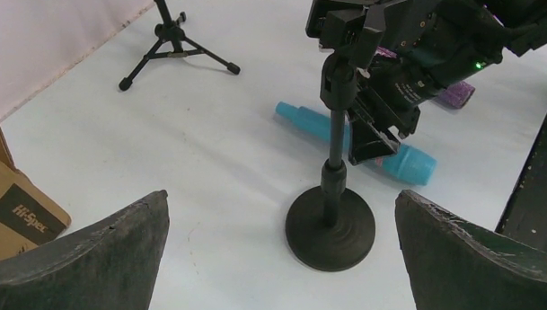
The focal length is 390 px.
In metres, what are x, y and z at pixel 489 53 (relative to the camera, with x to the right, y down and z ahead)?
(0.199, -0.093, 0.346)

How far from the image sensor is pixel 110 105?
629mm

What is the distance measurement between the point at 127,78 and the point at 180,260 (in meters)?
0.33

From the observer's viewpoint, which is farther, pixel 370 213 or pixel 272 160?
pixel 272 160

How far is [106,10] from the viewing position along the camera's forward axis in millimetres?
721

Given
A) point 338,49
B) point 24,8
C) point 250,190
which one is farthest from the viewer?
point 24,8

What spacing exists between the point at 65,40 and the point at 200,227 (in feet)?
1.45

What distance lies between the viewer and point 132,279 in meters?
0.12

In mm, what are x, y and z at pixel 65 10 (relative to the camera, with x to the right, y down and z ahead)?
(-355, -246, 661)

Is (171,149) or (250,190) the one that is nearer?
(250,190)

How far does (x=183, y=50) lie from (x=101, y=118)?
17.3 cm

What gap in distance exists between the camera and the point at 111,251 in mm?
102

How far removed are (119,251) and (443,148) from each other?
0.50 metres

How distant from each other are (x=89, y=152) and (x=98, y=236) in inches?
21.03

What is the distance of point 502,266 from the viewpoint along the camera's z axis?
7.6 centimetres

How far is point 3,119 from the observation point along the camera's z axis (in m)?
0.65

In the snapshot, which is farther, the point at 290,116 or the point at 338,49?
the point at 290,116

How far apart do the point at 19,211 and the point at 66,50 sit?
0.38 meters

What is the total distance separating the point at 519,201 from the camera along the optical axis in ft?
1.54

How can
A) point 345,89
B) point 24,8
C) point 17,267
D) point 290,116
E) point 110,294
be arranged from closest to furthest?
point 17,267
point 110,294
point 345,89
point 290,116
point 24,8

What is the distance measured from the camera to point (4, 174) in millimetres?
397

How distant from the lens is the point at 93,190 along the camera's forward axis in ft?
1.78

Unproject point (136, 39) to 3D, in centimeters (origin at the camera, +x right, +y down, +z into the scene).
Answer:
(-25.2, -21.4, 71.8)
